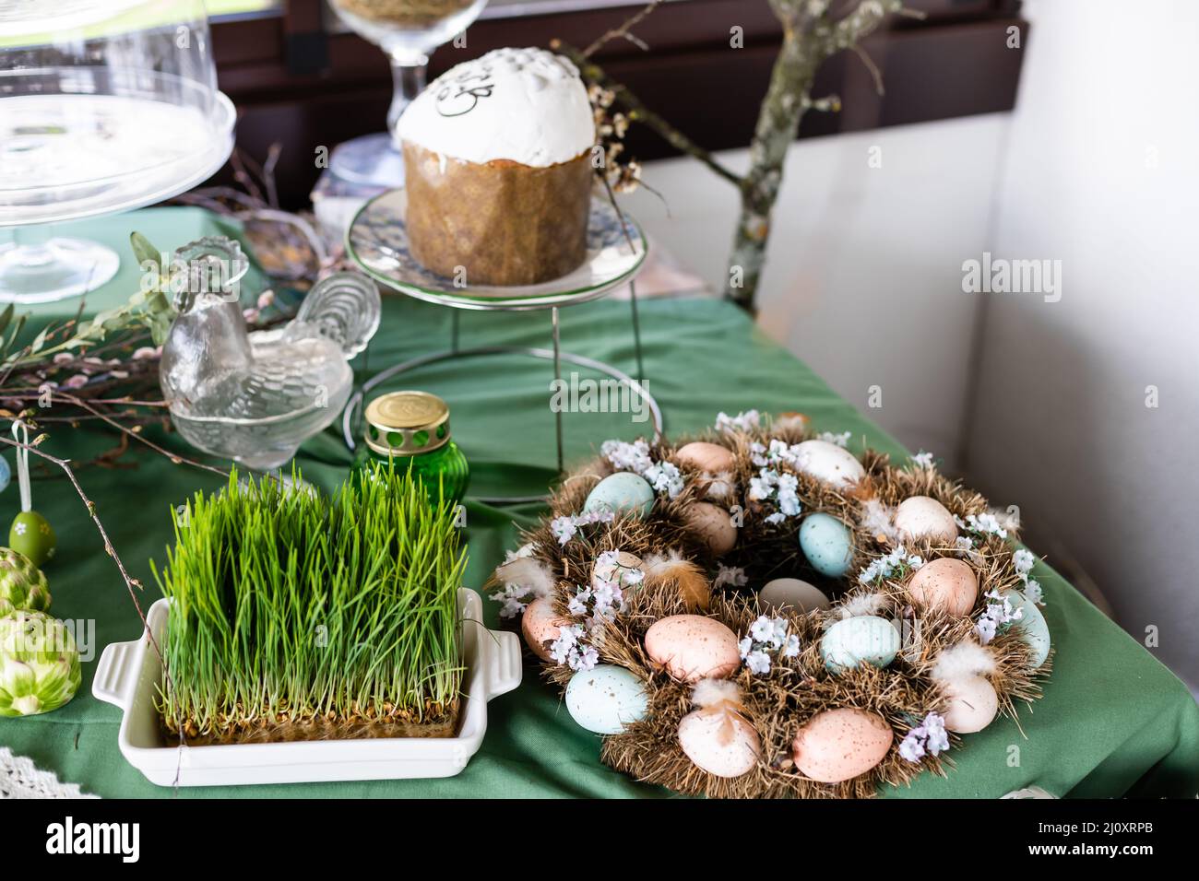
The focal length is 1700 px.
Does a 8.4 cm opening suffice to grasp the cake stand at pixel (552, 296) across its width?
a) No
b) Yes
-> a
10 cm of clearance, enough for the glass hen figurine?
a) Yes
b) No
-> b
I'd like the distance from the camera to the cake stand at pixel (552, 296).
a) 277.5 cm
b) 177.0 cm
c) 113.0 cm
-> c
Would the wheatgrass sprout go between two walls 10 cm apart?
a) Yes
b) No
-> b
